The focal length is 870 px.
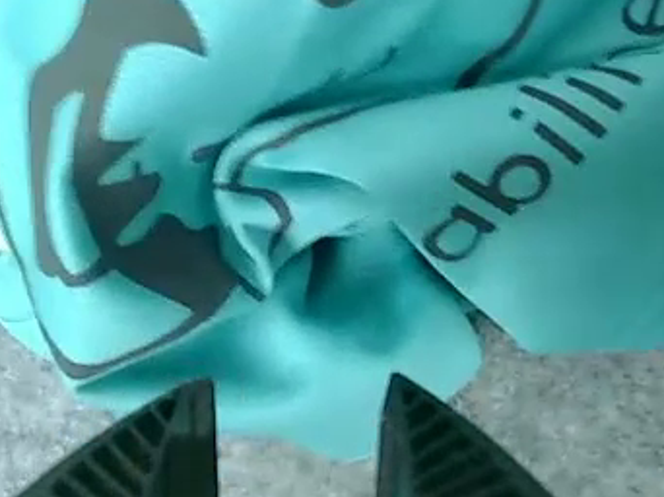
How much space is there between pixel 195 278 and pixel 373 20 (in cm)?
5.9

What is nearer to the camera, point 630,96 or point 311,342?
point 630,96

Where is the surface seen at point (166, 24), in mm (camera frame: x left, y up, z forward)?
(28, 37, 145)

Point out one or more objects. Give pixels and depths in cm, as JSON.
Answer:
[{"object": "rumpled teal printed shirt", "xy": [327, 24], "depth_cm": 14.8}]

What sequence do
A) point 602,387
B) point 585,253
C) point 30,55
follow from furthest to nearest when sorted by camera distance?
point 602,387 → point 585,253 → point 30,55

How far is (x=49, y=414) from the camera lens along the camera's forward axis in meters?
0.262

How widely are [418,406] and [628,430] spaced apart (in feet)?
0.388

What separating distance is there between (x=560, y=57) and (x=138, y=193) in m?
0.083

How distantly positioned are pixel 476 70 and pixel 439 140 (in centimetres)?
1.7

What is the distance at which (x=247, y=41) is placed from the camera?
0.147 meters

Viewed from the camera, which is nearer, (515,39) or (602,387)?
(515,39)

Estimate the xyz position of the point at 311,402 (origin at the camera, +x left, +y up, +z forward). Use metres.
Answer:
(0.005, -0.035, 0.201)

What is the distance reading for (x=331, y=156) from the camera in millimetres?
156

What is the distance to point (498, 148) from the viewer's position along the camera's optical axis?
0.534 feet

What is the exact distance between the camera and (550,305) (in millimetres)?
185

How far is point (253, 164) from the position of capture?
0.519 ft

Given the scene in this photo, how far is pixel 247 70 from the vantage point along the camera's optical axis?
5.91 inches

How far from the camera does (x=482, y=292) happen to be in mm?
178
